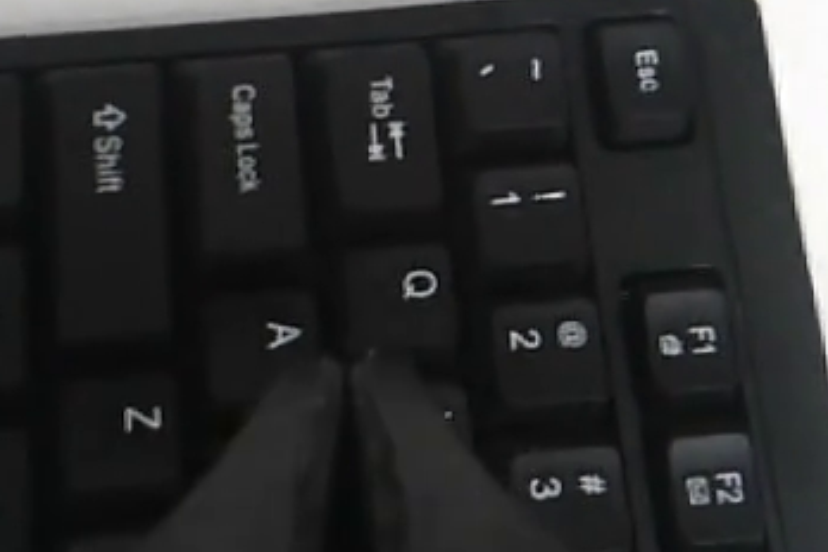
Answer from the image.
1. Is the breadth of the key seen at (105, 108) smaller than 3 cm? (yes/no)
yes
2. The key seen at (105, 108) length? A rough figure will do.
around 4 cm
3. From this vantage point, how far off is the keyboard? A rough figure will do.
around 16 cm
